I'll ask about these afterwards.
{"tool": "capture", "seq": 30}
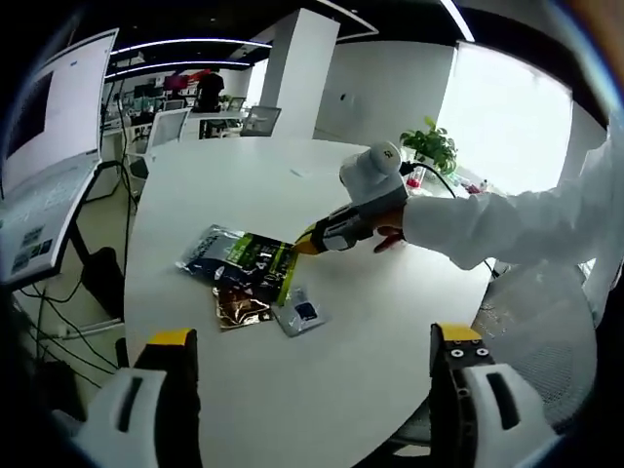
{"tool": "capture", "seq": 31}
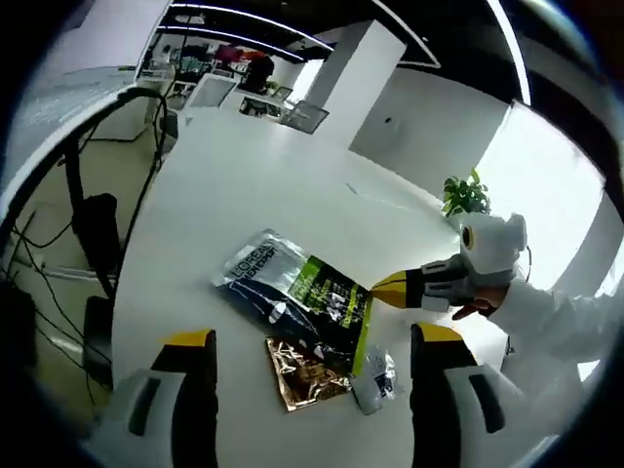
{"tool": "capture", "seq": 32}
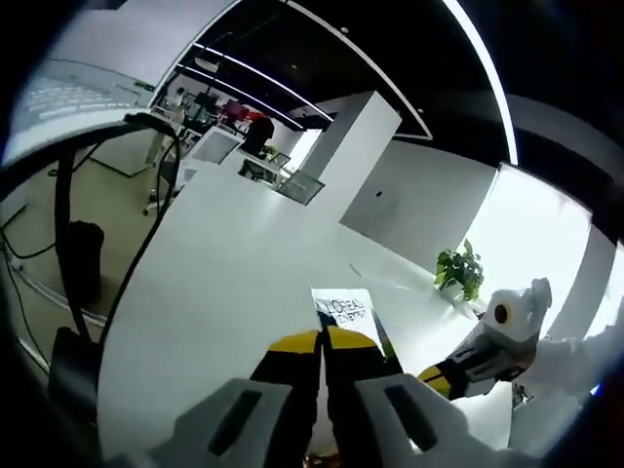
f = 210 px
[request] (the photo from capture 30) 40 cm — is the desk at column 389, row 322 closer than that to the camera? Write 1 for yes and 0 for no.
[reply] 1
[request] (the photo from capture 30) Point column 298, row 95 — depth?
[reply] Close to 245.3 cm.
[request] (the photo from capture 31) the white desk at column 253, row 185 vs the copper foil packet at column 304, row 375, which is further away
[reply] The more distant is the white desk.
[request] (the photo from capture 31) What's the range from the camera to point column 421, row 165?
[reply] It's roughly 258.3 cm from the lens.
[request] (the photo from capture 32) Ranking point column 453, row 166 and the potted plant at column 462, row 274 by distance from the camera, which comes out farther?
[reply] Point column 453, row 166 is more distant.
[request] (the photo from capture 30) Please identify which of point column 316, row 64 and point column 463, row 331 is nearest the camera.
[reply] Point column 463, row 331 is nearer.
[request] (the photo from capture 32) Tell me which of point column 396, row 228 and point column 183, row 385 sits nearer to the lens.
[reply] That would be point column 183, row 385.
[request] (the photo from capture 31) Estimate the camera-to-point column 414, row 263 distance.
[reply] Somewhere near 38.0 cm.
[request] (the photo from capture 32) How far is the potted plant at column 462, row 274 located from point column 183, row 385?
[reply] Looks like 125.7 cm.
